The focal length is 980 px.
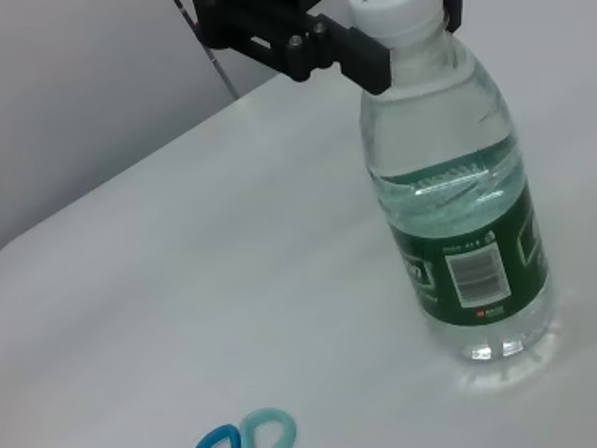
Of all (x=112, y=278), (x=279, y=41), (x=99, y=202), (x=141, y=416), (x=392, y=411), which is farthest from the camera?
(x=99, y=202)

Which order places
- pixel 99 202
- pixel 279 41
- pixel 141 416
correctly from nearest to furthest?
pixel 279 41
pixel 141 416
pixel 99 202

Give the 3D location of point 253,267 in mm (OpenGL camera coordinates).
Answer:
(-28, -27, -608)

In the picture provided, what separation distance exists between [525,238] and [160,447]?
228 mm

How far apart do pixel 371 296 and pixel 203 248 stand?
173 millimetres

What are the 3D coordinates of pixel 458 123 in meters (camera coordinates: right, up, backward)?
(0.059, 0.037, -0.358)

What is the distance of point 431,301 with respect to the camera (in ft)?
1.37

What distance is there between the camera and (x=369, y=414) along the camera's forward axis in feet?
1.48

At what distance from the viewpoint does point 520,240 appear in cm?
38.9

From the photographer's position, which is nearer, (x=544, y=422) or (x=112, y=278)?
(x=544, y=422)

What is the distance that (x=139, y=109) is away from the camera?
849 mm

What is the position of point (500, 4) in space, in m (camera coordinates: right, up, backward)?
(0.153, 0.167, -0.738)

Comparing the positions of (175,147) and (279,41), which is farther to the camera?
(175,147)

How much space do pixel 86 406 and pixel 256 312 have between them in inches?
4.42

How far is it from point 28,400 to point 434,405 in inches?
11.37

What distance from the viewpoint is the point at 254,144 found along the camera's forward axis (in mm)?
753

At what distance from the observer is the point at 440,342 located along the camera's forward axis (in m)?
0.47

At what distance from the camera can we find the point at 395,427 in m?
0.44

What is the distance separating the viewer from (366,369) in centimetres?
47.8

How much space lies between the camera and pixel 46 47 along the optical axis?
80.3 centimetres

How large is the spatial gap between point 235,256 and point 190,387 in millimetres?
115

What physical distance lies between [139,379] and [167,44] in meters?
0.36

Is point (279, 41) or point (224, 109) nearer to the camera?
point (279, 41)
